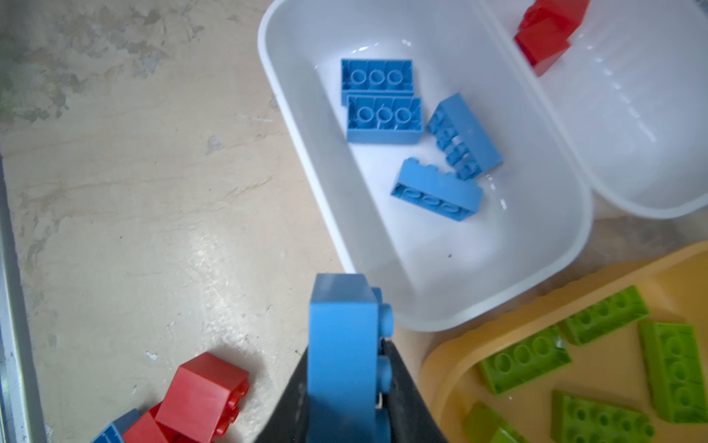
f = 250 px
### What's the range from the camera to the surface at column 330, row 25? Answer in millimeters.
approx. 217 millimeters

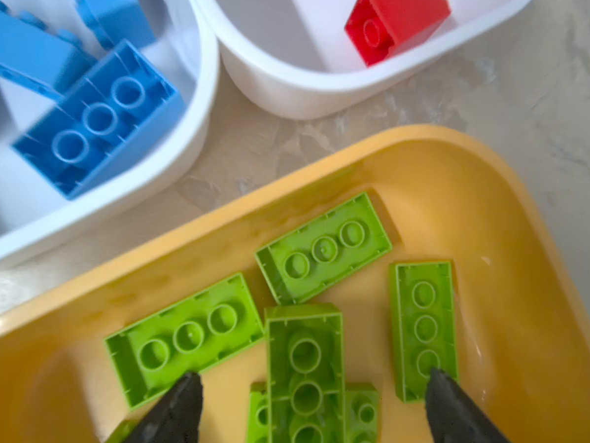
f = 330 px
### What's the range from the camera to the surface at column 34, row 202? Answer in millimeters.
approx. 164 millimeters

